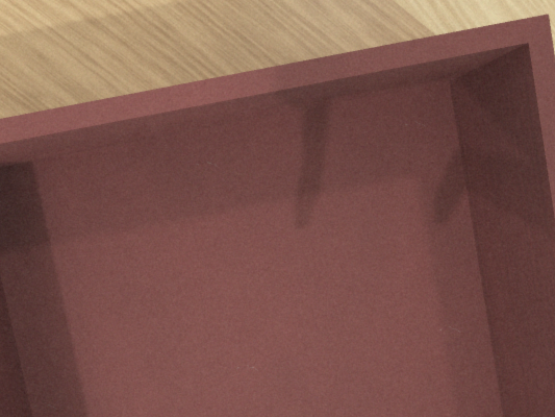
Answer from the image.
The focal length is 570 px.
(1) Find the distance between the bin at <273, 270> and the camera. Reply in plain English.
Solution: The distance between the camera and the bin at <273, 270> comes out to 0.236 m.
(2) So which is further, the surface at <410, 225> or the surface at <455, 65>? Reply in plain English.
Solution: Of the surface at <410, 225> and the surface at <455, 65>, the one farther from the camera is the surface at <410, 225>.
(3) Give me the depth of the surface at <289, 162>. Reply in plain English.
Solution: As far as I can tell, the surface at <289, 162> is 0.234 m from the camera.
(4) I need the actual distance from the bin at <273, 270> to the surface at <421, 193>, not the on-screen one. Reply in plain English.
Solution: The 3D distance between the bin at <273, 270> and the surface at <421, 193> comes to 0.069 m.
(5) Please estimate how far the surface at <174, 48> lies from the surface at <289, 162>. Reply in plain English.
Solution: The Euclidean distance from the surface at <174, 48> to the surface at <289, 162> measures 0.066 m.
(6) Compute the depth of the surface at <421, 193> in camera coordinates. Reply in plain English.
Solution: The surface at <421, 193> appears at a camera distance of 0.236 m.
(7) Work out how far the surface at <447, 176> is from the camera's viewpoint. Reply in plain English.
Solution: The surface at <447, 176> appears at a camera distance of 0.236 m.
